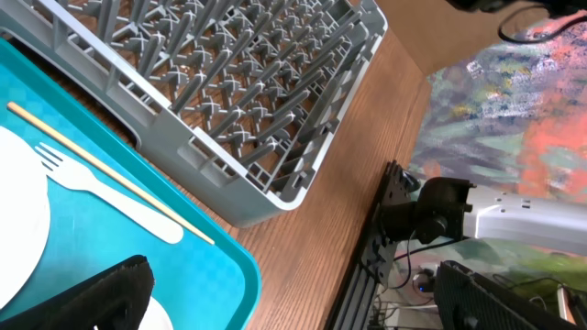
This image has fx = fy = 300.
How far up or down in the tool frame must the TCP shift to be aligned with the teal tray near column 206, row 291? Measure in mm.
Down by 204 millimeters.
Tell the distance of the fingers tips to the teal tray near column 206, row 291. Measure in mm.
About 282 millimeters.
